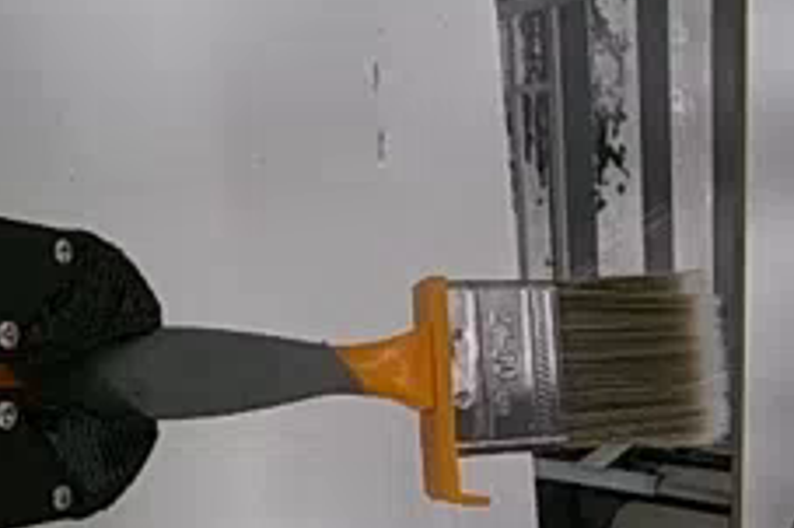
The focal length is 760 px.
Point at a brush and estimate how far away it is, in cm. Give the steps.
Position in the image: (533, 365)
Opposite edges: (82, 402), (726, 383)
Size in pixels = √((726 - 82)² + (402 - 383)²) = 644 px
True size ≈ 17.8 cm
Distance from the camera = focal length · true size / size in pixels = 760 · 17.8 / 644 = 21.0 cm
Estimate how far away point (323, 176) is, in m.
0.388
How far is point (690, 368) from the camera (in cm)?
22.2
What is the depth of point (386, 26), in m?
0.417
